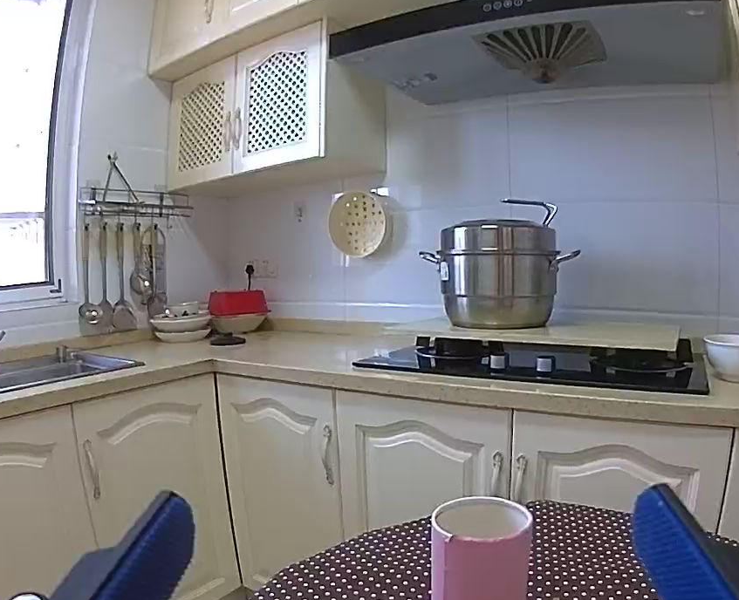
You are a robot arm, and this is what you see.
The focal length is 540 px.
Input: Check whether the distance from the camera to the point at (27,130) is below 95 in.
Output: yes
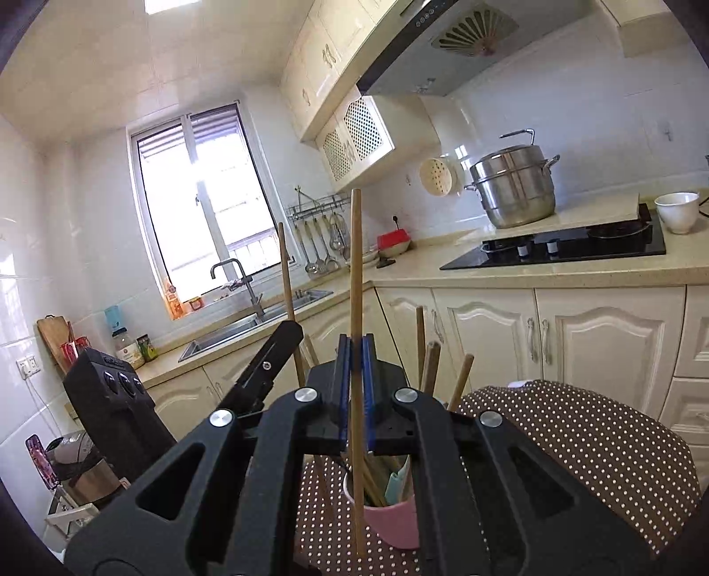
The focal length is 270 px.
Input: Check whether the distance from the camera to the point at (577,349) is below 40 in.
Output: yes
